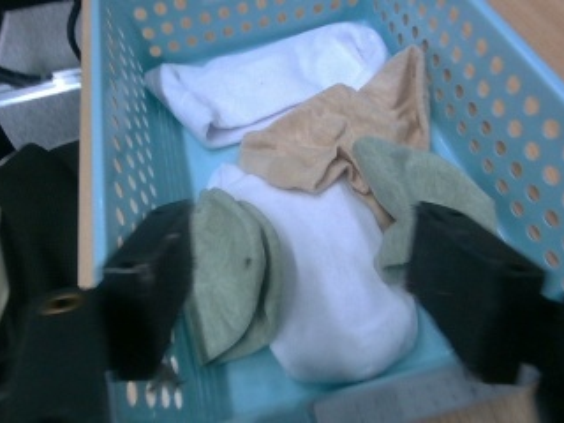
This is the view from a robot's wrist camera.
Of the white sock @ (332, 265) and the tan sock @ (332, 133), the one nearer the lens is the white sock.
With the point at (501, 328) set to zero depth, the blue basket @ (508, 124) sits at 128mm.
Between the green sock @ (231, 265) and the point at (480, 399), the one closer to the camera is the point at (480, 399).
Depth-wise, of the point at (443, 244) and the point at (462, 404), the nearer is the point at (443, 244).
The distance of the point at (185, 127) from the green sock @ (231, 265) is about 127mm.
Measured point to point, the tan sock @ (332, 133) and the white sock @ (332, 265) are 93mm apart.
